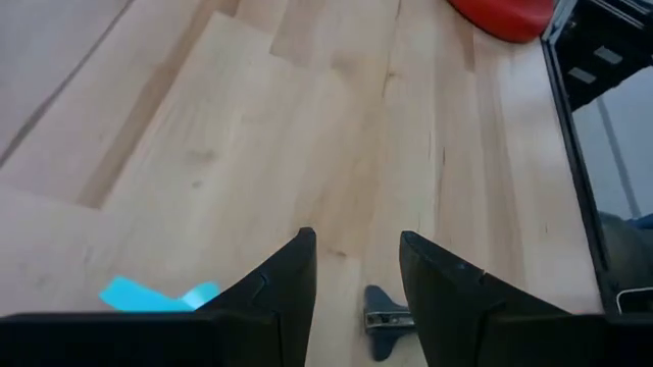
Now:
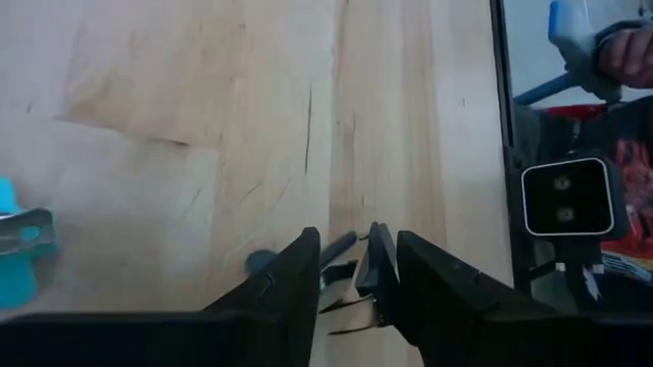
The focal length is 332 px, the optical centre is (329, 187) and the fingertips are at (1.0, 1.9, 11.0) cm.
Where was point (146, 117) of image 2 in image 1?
[328, 235]
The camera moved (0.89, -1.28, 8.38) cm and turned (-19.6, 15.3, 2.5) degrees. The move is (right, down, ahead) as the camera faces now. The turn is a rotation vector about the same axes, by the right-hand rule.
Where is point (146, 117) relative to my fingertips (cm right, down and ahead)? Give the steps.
In image 1: (328, 235)
Lens distortion: small
Without the rotation = (328, 235) rotated by (19.6, -15.3, -2.5) degrees = (235, 121)
Disparity in x = 235 − 146 = 89 px
Pixels from centre = 235 − 329 = -94 px
Depth = (focal length × move right − pixels from centre × move ahead) ÷ disparity = (332 × 0.89 − (-94) × 8.38) ÷ 89 = (295.48 − (-787.72)) ÷ 89 = 1083.2 ÷ 89 = 12.2 cm
Right of the camera = (x − centre x) × depth ÷ focal length = (146 − 329) × 12.2 ÷ 332 = -6.7 cm
Down from the camera = (y − centre y) × depth ÷ focal length = (117 − 187) × 12.2 ÷ 332 = -2.6 cm
Offset = (right, down, depth) − fingertips = (-6.7, -2.6, 12.2) − (1.0, 1.9, 11.0) = (-7.7, -4.5, 1.2) cm
Would closing now pinch that exact spot? no
